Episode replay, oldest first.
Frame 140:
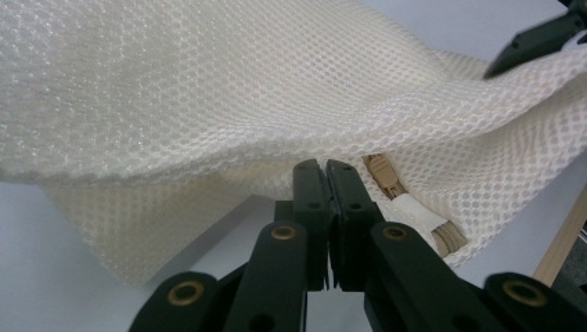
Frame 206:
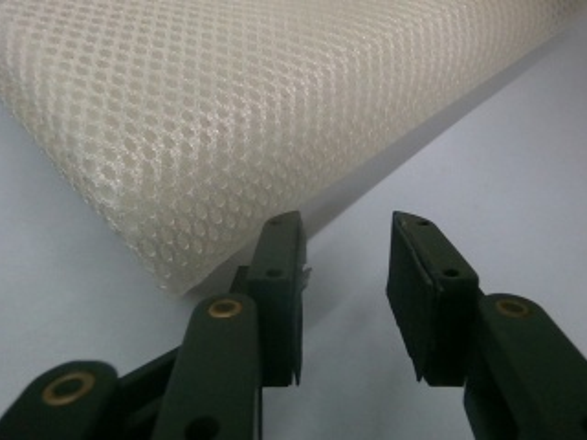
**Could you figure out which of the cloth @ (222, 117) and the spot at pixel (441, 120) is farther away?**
spot at pixel (441, 120)

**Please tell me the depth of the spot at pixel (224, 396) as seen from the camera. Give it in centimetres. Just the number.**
5.3

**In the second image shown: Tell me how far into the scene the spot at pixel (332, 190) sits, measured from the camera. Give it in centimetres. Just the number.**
15.9

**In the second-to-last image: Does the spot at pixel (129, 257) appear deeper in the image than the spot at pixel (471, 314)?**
Yes

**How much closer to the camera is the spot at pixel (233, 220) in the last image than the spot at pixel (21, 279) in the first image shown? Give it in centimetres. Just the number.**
4.0

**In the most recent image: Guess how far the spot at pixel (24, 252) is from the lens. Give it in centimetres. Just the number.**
13.7

